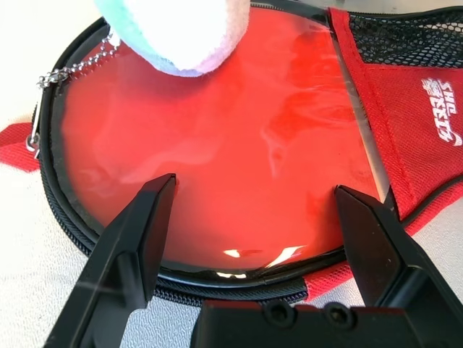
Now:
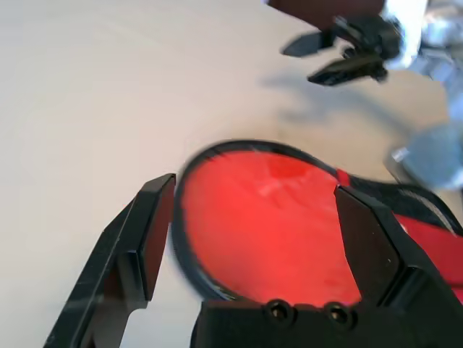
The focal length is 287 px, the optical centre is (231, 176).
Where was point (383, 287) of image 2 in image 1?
on the gripper
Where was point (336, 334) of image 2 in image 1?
on the gripper
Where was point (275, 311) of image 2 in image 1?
on the gripper
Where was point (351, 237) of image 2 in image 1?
on the gripper
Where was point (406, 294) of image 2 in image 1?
on the gripper
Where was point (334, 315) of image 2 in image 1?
on the gripper
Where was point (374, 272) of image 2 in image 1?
on the gripper
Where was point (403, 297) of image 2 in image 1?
on the gripper
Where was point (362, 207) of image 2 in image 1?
on the gripper
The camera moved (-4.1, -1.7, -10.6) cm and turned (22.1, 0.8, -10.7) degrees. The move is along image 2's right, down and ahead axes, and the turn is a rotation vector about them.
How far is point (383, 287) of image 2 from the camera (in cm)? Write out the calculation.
Match in image 1: it moves with the camera, so can't triangulate
Depth by eye ~ 8.5 cm
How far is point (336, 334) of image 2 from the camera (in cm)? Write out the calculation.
Match in image 1: it moves with the camera, so can't triangulate
Depth by eye ~ 5.6 cm
